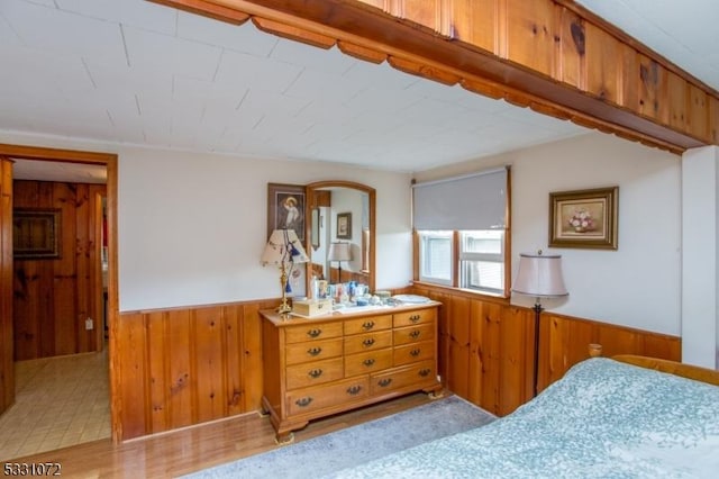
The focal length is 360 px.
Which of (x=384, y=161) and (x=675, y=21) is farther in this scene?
(x=384, y=161)

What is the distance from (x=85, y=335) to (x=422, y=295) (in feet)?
13.6

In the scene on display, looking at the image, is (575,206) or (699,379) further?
(575,206)

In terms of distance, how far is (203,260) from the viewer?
117 inches

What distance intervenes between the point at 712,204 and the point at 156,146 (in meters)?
3.48

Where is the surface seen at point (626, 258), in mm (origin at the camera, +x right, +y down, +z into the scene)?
(1617, 112, 2207)

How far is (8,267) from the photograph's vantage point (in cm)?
304

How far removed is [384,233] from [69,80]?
2778 mm

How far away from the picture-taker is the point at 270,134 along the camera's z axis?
2461 mm

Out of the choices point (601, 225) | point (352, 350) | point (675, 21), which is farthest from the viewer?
point (352, 350)

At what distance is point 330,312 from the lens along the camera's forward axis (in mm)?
3033

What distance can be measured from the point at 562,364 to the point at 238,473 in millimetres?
2279

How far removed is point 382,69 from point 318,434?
2554 millimetres

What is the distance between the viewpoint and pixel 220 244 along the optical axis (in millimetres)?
3025

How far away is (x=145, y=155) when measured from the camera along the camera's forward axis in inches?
108

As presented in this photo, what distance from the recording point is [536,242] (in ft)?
8.95

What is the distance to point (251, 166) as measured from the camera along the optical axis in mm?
3135

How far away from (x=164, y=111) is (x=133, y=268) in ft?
4.36

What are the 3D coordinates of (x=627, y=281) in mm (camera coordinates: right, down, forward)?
(1623, 255, 2205)

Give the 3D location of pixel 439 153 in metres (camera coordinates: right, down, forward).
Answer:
(0.67, -0.72, 3.03)

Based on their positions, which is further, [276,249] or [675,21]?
[276,249]

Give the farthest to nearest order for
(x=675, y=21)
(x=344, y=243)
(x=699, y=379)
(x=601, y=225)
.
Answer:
(x=344, y=243) → (x=601, y=225) → (x=699, y=379) → (x=675, y=21)

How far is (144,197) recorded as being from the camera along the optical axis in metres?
2.76
